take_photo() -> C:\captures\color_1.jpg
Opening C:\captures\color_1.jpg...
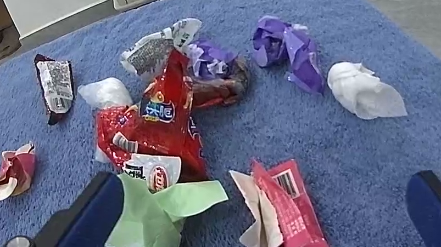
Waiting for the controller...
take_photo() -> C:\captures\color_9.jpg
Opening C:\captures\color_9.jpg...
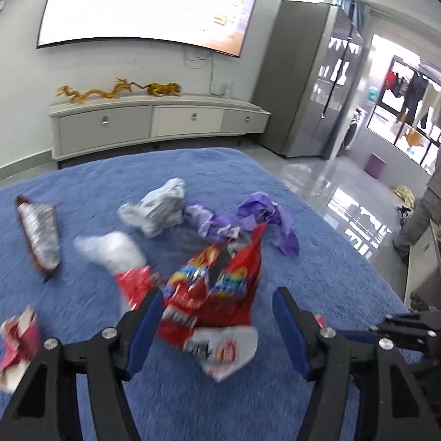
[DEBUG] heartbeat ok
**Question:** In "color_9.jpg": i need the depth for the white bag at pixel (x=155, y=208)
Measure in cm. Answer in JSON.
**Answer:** {"answer_cm": 18.8}

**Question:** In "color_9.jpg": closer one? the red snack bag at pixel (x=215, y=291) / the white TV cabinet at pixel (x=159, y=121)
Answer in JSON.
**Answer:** {"answer": "red snack bag"}

